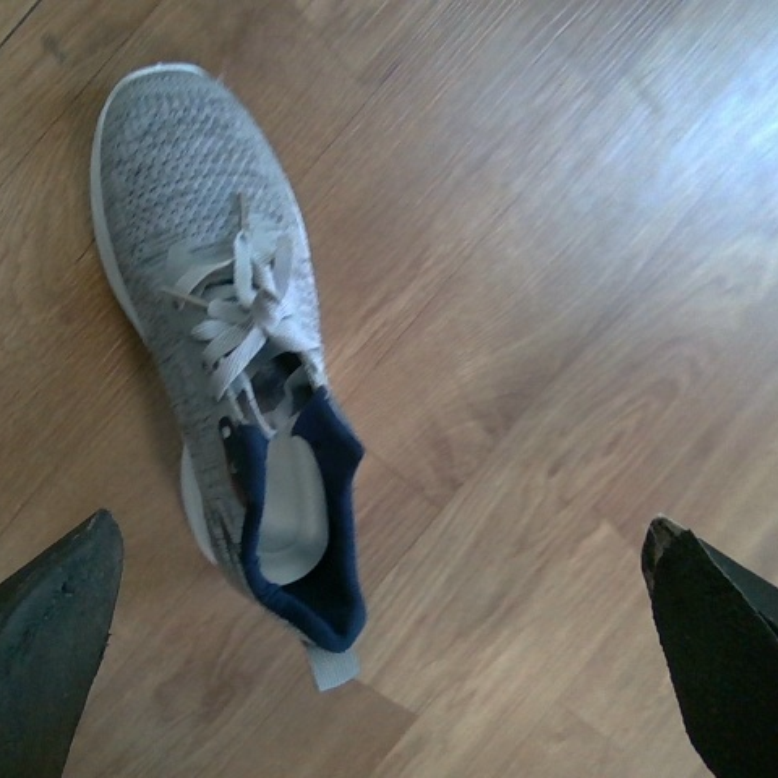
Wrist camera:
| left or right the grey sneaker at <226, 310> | left |
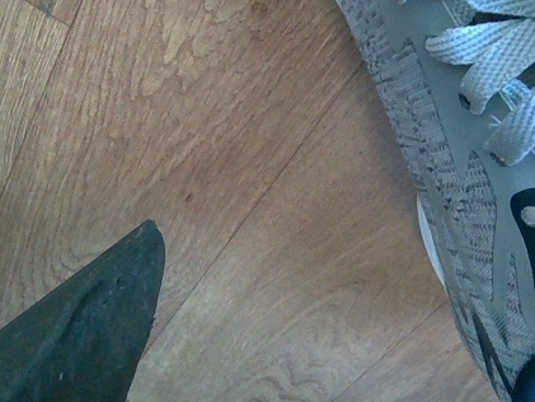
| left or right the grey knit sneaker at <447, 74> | right |
